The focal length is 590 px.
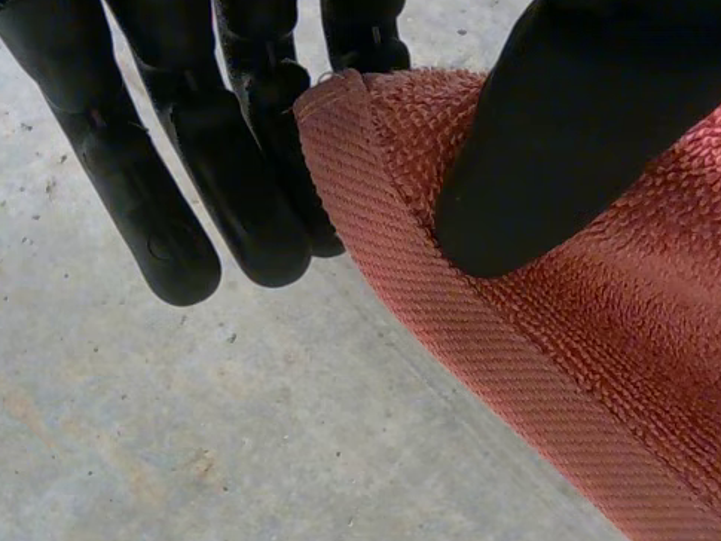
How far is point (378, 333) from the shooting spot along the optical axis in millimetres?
667

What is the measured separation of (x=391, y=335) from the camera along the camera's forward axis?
0.67 metres

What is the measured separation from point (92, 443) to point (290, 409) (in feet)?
0.69

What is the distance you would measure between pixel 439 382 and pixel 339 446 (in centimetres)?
13.2

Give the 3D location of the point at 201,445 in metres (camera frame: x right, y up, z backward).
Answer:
(-0.169, -0.186, -0.608)

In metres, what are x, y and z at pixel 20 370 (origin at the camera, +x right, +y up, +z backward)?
(-0.368, -0.108, -0.610)

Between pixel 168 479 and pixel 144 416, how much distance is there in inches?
2.77

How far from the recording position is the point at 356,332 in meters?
0.66

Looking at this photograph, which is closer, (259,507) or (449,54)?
(259,507)

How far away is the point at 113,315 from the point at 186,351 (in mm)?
92

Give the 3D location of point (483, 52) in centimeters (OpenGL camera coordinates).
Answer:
(16.6, 29.4, -80.0)

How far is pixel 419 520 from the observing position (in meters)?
0.61

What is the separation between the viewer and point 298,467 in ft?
2.01

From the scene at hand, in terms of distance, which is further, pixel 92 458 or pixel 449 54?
pixel 449 54

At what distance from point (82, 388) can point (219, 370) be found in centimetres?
14.7

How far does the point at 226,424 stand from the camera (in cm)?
61.7

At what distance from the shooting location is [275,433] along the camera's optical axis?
2.036 ft

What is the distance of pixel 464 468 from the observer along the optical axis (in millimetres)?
632

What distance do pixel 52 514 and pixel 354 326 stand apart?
37.0cm

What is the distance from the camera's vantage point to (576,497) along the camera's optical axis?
0.64m

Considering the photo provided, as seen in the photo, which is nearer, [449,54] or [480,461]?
[480,461]
